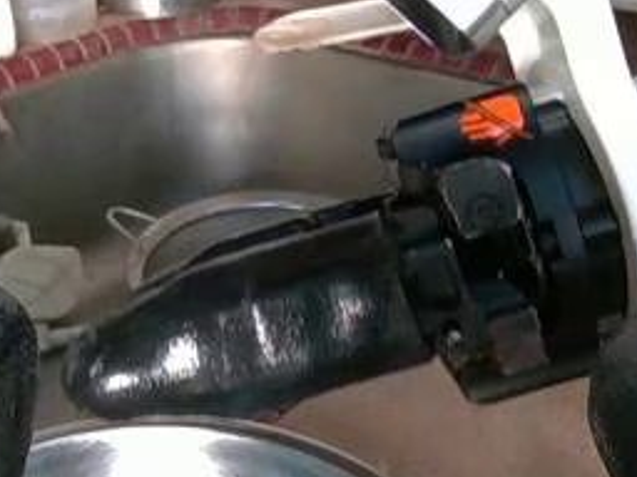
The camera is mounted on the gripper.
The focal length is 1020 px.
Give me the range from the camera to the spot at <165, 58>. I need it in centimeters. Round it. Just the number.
66
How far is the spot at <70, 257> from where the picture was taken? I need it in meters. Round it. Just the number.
0.61
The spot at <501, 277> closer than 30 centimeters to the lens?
Yes
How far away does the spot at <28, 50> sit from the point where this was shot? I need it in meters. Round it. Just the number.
0.60
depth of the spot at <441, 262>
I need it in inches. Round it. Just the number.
8
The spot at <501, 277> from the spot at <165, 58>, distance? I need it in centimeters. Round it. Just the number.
50
